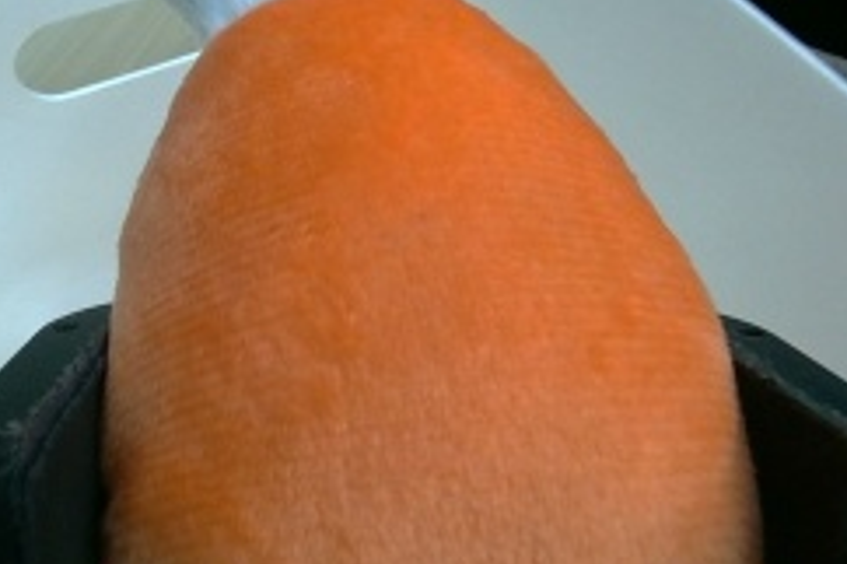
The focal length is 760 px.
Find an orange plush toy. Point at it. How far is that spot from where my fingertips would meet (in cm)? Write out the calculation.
Where the fingertips would meet: pixel (393, 355), depth: about 11.4 cm
Orange plush toy: pixel (411, 359), depth: about 5.9 cm
Forward = object depth - fingertip depth = 5.9 - 11.4 = -5.5 cm
Right of the fingertips: about -0.3 cm
Down from the fingertips: about -0.3 cm
Distance = sqrt(forward^2 + right^2 + down^2) = sqrt((-5.5)^2 + (-0.3)^2 + (-0.3)^2) = 5.5 cm
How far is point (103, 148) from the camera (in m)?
0.230
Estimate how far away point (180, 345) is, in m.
0.067
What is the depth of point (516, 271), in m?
0.062
